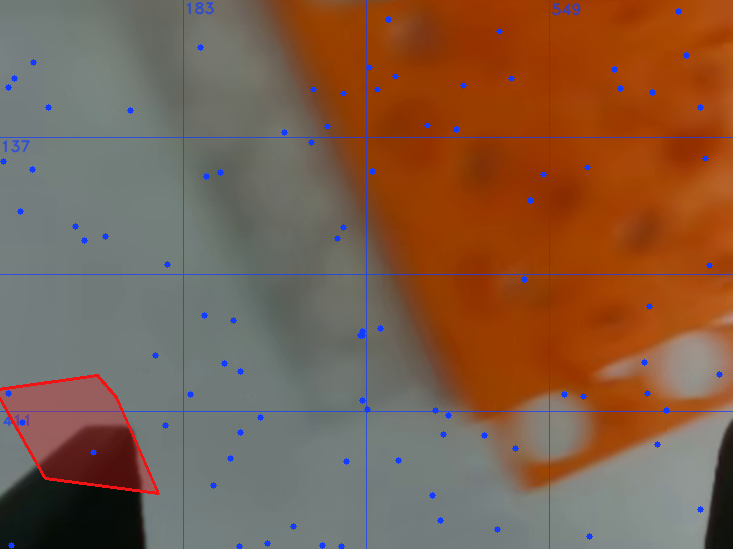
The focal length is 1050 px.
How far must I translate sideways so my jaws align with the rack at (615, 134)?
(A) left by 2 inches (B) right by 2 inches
(B)
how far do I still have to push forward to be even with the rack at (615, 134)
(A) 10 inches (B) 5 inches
(B)
